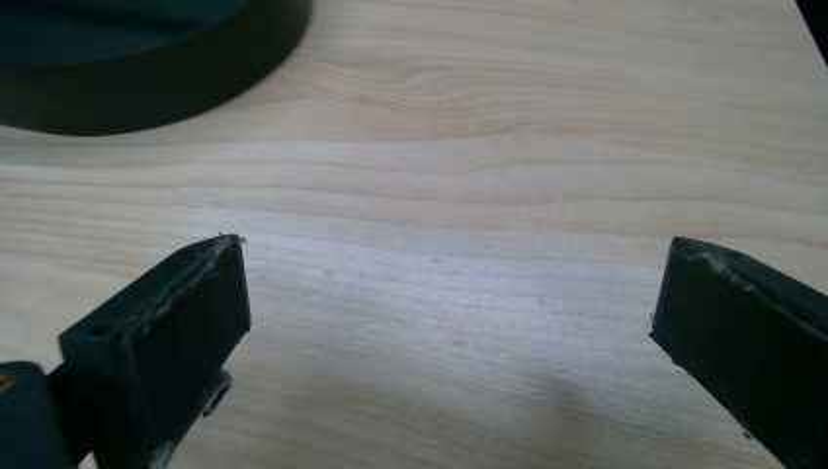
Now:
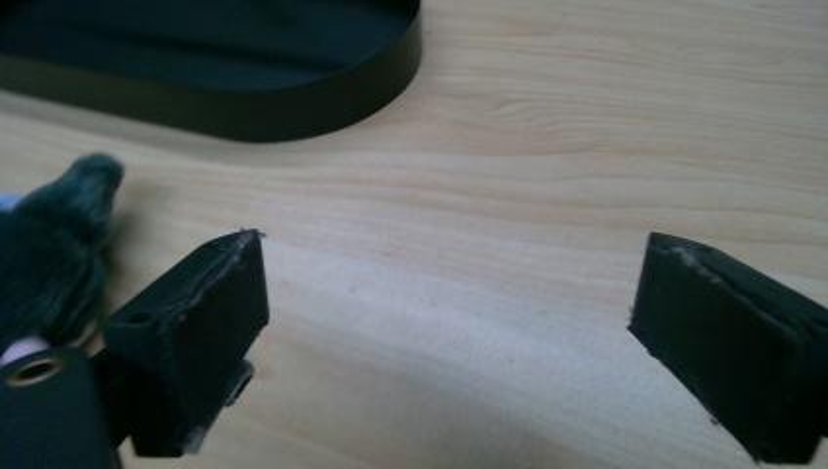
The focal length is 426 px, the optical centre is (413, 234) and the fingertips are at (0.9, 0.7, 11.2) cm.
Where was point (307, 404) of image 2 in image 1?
out of view
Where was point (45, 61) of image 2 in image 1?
out of view
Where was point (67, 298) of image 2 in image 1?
out of view
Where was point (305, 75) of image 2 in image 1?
[159, 38]
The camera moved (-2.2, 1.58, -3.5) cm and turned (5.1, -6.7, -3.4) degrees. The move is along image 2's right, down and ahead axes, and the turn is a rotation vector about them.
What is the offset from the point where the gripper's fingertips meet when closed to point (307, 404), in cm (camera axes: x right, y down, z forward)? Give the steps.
Match in image 1: out of view, so can't triangulate
Estimated depth ≈ 13.2 cm
Right of the camera = (x - centre x) · depth / focal length = (307 - 413) · 13.2 / 426 = -3.3 cm
Down from the camera = (y - centre y) · depth / focal length = (404 - 234) · 13.2 / 426 = 5.3 cm
Offset = (right, down, depth) - fingertips = (-3.3, 5.3, 13.2) - (0.9, 0.7, 11.2) = (-4.2, 4.6, 2.0) cm
Is that point where the fingertips would close? no
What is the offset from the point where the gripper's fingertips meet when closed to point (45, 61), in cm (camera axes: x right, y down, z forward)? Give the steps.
Match in image 1: out of view, so can't triangulate
Estimated depth ≈ 20.1 cm
Right of the camera = (x - centre x) · depth / focal length = (45 - 413) · 20.1 / 426 = -17.4 cm
Down from the camera = (y - centre y) · depth / focal length = (61 - 234) · 20.1 / 426 = -8.2 cm
Offset = (right, down, depth) - fingertips = (-17.4, -8.2, 20.1) - (0.9, 0.7, 11.2) = (-18.3, -8.9, 8.9) cm
Is that point where the fingertips would close? no
